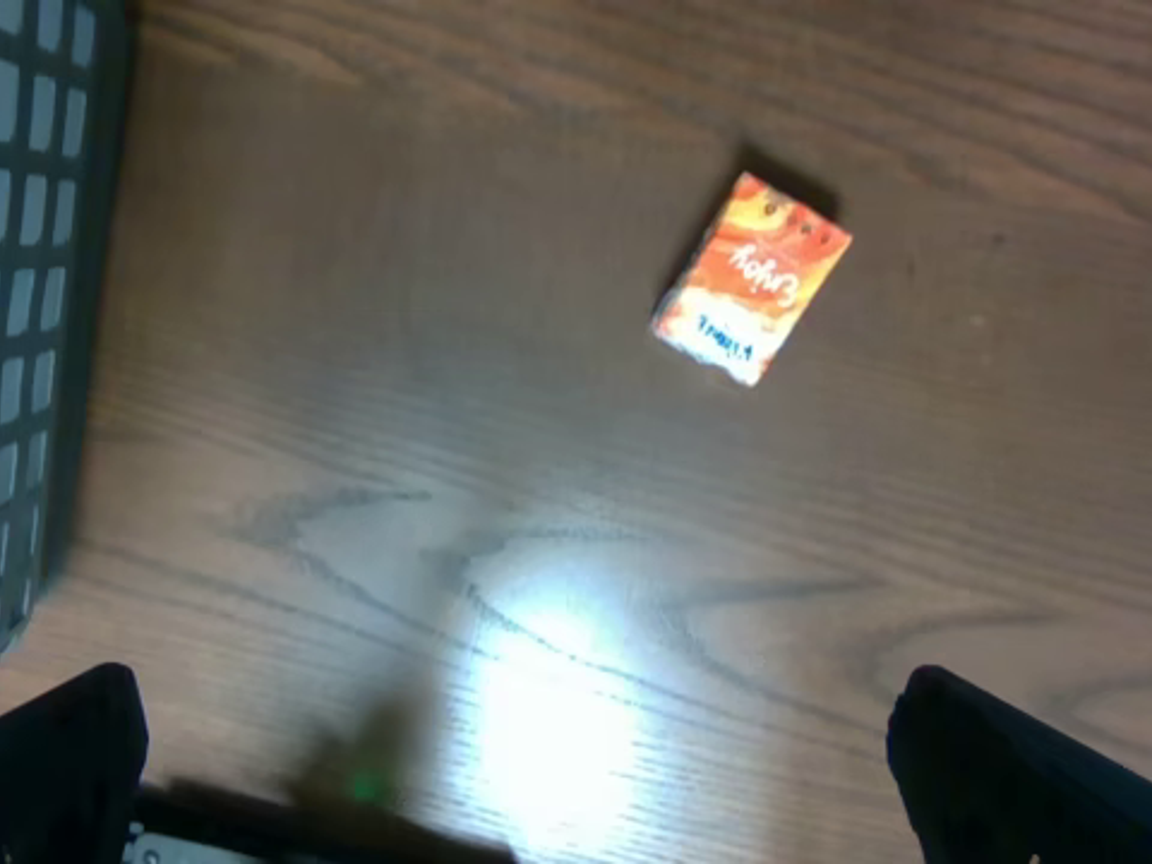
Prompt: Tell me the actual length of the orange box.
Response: 7.3 cm.

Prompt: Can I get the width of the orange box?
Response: 4.8 cm.

